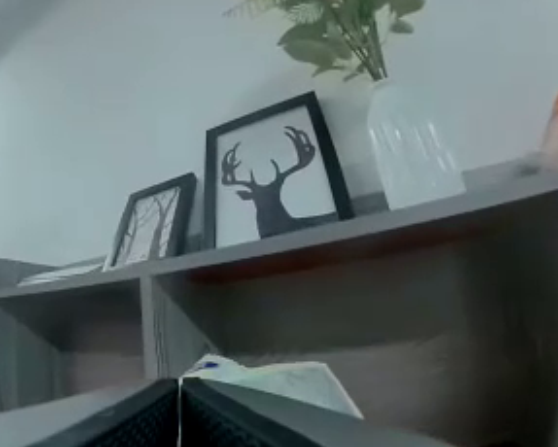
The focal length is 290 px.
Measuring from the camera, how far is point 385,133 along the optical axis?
0.254 metres

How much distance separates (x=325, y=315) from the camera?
0.309m

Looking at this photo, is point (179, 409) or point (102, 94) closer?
point (179, 409)

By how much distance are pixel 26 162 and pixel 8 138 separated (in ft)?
0.709

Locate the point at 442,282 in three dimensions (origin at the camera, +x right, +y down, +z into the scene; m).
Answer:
(0.164, 0.056, 0.290)

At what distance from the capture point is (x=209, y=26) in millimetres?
475

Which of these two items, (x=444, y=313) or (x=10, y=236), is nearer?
(x=444, y=313)

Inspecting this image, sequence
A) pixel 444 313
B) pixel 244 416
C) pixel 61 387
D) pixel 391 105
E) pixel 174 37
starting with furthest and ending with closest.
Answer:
pixel 174 37
pixel 61 387
pixel 444 313
pixel 391 105
pixel 244 416

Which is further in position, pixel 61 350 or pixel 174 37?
pixel 174 37

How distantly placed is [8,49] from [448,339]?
5.834ft

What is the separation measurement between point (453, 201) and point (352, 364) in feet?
0.625

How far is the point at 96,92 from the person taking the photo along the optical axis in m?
0.530

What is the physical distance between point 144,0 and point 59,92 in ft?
1.068

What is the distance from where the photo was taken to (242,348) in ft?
1.049

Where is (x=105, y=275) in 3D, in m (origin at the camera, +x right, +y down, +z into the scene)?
(-0.155, 0.048, 0.233)

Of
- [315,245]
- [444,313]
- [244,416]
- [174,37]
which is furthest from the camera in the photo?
[174,37]

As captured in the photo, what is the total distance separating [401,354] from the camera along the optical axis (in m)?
0.282

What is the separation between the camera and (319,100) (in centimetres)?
37.2

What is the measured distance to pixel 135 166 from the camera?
1.431 ft

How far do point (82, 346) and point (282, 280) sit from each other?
13.19 inches

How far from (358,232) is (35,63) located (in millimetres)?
1141

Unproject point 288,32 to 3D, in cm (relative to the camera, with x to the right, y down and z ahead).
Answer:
(1.8, -18.0, 26.0)

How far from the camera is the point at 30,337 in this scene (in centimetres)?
33.0
